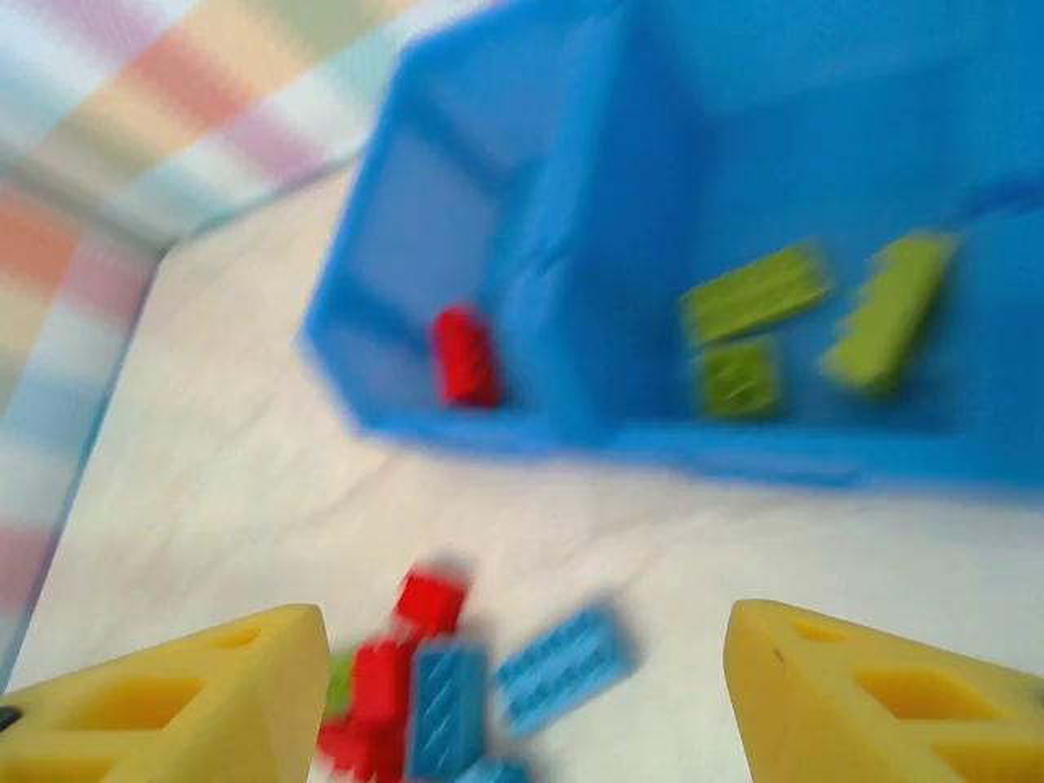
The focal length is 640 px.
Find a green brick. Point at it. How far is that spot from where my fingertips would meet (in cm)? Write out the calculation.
Where the fingertips would meet: at (524, 635), depth ≈ 9.3 cm
Green brick: at (777, 286), depth ≈ 30.4 cm
Forward = object depth - fingertip depth = 30.4 - 9.3 = 21.1 cm
Right of the fingertips ≈ 12.4 cm
Down from the fingertips ≈ -8.6 cm
Total distance = √(forward² + right² + down²) = √(21.1² + 12.4² + (-8.6)²) = 25.9 cm
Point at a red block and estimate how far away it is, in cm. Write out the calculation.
Pixel: (429, 604)
Edge pixels: (419, 636), (441, 576)
Size in the image = √((441 - 419)² + (636 - 576)²) = 64 px
Real size ≈ 3.4 cm
Distance = focal length · real size / size in the image = 640 · 3.4 / 64 = 34.0 cm
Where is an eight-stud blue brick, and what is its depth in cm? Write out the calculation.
Pixel: (581, 656)
Edge pixels: (502, 704), (620, 633)
Size in the image = √((620 - 502)² + (704 - 633)²) = 138 px
Real size ≈ 6.6 cm
Distance = focal length · real size / size in the image = 640 · 6.6 / 138 = 30.6 cm
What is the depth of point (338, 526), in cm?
43.9
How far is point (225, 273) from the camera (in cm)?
68.4
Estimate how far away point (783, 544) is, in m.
0.275
